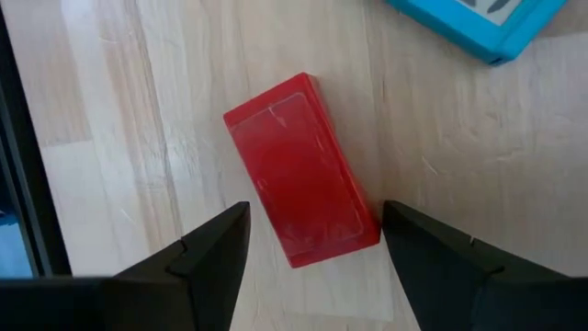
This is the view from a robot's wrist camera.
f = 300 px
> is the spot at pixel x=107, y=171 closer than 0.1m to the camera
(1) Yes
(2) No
(2)
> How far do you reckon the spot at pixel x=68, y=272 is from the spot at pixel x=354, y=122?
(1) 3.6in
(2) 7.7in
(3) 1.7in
(2)
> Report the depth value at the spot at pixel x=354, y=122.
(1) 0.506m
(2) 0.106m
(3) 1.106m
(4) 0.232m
(2)
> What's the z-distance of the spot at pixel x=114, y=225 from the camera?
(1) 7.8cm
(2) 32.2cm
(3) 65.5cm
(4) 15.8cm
(4)
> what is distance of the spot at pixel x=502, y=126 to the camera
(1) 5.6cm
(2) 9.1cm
(2)
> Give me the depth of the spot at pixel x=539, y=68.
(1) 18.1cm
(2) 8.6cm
(2)
